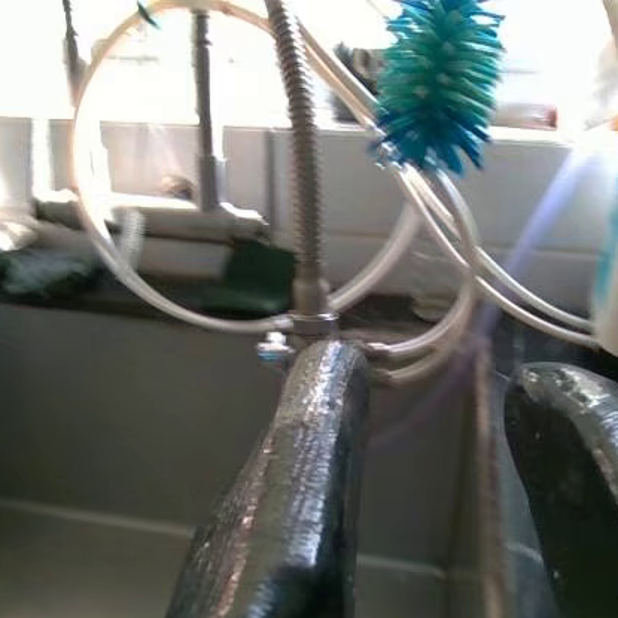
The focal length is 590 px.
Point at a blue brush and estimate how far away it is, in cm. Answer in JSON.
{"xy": [444, 58], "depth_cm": 27.2}
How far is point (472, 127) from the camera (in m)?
0.28
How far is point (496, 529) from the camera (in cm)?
26.2
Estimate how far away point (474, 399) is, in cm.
37.3
